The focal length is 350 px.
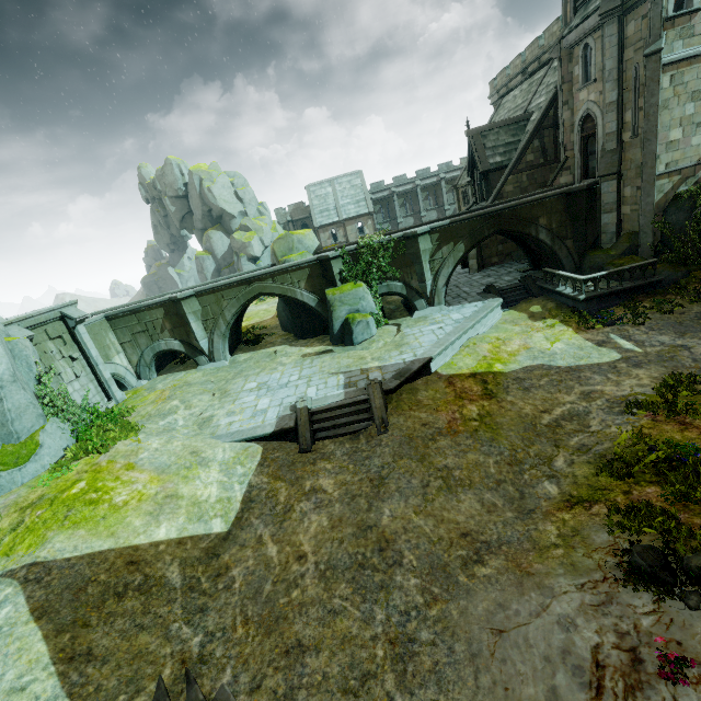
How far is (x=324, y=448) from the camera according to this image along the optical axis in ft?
42.3

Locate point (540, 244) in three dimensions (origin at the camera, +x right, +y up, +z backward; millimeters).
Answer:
(11217, 6239, -20688)

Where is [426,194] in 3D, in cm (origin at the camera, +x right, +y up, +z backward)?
(1163, 2385, -5356)

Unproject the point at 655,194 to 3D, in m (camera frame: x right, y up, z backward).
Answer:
(15.04, 7.70, -17.28)

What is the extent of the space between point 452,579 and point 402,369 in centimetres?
854

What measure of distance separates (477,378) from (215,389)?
527 inches

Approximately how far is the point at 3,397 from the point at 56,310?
23.9 ft

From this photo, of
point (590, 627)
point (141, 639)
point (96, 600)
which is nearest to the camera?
point (590, 627)

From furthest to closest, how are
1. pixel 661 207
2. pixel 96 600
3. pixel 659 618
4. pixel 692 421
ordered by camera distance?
pixel 661 207
pixel 692 421
pixel 96 600
pixel 659 618

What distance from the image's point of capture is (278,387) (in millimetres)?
17047

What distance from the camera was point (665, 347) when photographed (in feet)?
46.4

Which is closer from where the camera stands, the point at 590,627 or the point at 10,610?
the point at 590,627

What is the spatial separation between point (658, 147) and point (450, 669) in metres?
22.7

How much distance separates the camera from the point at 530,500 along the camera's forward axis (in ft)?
31.3

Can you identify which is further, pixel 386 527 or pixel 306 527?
pixel 306 527

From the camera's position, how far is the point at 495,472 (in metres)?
10.5

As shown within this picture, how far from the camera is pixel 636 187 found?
18578mm

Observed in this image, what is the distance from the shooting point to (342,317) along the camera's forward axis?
65.9 feet

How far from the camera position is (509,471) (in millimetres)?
10500

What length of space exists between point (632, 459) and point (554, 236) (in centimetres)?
1545

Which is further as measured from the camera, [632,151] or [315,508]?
[632,151]

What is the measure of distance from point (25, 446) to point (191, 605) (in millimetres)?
9427

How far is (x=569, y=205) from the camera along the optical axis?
19.8 meters
